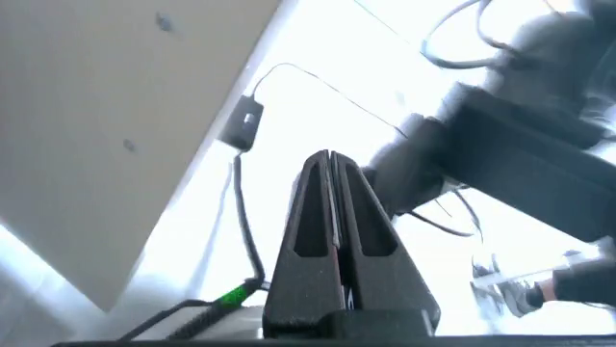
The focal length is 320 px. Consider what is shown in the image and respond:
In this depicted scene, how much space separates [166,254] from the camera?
735 millimetres

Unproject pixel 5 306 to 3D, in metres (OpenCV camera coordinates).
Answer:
(-0.534, 0.231, 0.547)

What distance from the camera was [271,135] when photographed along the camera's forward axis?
3.745 feet

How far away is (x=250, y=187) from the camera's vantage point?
962 millimetres

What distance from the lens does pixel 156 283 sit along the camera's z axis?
696 millimetres

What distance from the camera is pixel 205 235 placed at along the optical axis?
0.813 m

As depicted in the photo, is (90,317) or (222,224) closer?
(90,317)

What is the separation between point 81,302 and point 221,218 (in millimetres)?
355

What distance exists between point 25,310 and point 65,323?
2.69 inches

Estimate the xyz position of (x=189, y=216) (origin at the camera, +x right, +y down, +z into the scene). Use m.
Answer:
(-0.307, 0.104, 0.810)

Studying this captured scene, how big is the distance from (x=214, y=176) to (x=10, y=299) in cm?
49.2

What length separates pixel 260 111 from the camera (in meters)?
1.092

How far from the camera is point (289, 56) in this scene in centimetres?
146.4

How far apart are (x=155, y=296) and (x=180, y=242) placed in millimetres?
134

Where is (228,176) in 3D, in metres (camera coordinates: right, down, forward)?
(-0.235, 0.002, 0.934)

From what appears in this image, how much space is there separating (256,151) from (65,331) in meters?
0.668

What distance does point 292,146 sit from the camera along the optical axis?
1163 mm

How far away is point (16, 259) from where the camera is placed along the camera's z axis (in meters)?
0.584

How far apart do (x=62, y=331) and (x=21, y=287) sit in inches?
4.29
